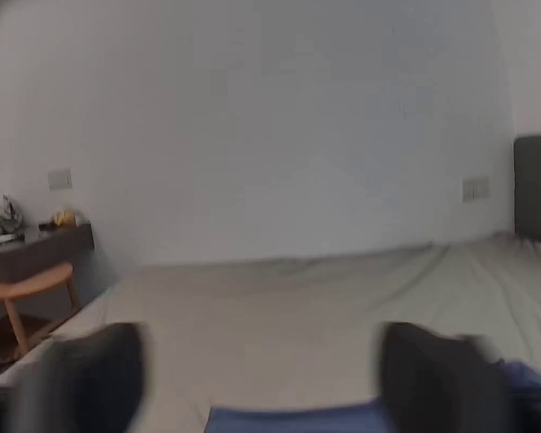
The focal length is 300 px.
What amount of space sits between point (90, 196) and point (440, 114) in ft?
5.997

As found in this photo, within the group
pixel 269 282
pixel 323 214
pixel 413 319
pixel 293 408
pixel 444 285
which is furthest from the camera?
pixel 323 214

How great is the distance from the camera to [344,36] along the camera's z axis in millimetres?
1229

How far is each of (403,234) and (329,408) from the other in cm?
105.0

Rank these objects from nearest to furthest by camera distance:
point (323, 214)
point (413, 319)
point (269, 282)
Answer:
point (413, 319) < point (269, 282) < point (323, 214)

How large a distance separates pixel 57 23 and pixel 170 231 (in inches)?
55.85

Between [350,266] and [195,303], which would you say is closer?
[195,303]

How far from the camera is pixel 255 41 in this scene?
49.13 inches

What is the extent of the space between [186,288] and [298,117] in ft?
2.891

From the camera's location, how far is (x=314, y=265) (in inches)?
51.81

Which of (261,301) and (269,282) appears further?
(269,282)

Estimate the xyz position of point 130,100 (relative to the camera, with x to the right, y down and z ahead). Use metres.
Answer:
(-0.687, -0.561, 1.318)

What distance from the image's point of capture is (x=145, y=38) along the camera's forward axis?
1255 millimetres

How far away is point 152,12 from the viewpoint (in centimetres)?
122.6

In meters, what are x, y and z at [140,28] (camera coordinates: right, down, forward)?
(-0.660, -0.938, 1.245)

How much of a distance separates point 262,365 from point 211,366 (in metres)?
0.125

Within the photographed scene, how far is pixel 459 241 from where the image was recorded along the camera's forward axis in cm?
135.0

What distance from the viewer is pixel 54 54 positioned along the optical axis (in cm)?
127.7

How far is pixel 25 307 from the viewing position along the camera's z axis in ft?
5.114

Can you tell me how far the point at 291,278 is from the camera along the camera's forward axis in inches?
47.08

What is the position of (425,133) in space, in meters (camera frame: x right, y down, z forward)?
(0.740, -0.384, 1.296)

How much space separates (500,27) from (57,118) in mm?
2507
